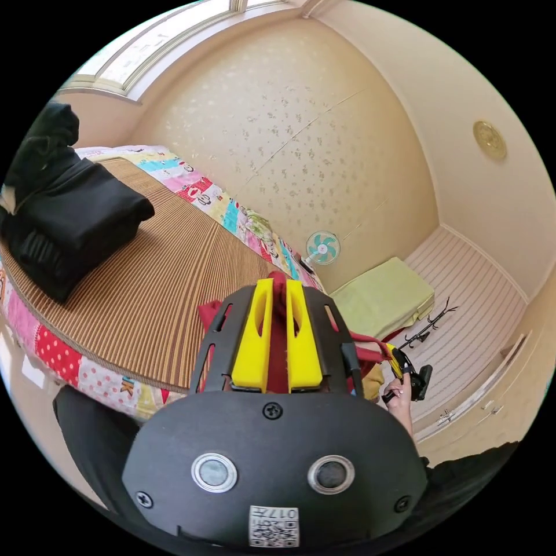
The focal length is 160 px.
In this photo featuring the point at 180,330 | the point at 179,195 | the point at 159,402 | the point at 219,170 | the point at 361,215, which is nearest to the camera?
the point at 159,402

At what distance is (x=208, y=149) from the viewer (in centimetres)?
130.6

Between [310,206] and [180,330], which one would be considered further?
[310,206]

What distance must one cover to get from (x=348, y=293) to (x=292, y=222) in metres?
1.555

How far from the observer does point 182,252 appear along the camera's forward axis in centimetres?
58.1

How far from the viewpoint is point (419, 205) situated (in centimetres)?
206.2

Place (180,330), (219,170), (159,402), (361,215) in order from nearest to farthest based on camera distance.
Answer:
(159,402), (180,330), (219,170), (361,215)

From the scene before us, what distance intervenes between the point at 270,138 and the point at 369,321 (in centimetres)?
276.6

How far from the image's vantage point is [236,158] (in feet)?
4.699

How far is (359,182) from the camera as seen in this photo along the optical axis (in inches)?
70.98

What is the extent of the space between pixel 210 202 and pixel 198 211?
312 mm

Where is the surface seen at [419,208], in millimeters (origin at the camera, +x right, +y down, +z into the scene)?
(2450, -1327, 2089)

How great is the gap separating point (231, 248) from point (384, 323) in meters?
2.303

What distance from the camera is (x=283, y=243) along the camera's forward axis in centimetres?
203.5

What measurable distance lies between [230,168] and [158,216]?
1.320m

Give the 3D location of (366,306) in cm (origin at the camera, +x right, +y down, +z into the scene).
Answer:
(136.7, 36.5, 237.7)

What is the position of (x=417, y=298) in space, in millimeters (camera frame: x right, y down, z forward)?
(2065, 224, 1946)

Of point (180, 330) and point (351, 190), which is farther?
point (351, 190)

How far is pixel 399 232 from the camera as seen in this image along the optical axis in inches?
90.91

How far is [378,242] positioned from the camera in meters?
2.378

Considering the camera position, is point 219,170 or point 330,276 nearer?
point 219,170

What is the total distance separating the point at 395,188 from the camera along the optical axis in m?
1.878

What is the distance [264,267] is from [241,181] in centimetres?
118.1
